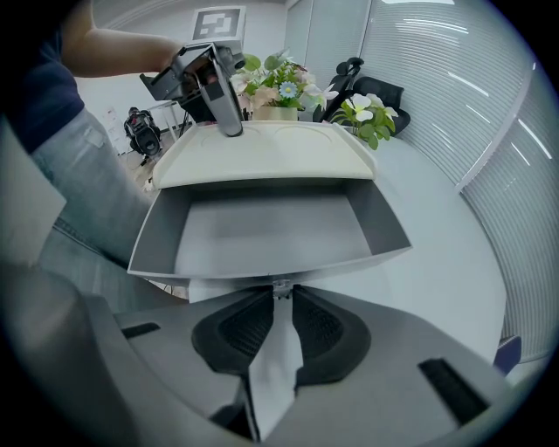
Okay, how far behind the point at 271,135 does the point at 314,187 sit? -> 0.036 metres.
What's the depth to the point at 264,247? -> 0.145 metres.
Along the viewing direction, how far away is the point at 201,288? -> 0.115 metres.
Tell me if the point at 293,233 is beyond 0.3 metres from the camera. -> No.
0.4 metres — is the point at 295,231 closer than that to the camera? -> Yes.
